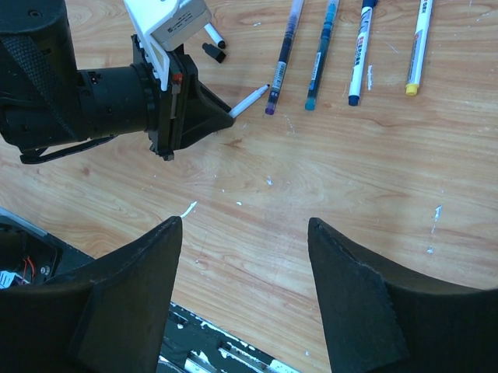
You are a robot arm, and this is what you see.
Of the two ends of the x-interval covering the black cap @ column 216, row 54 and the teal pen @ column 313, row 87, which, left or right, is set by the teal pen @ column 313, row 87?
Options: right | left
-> right
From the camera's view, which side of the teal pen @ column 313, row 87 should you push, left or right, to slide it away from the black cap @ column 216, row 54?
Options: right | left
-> left
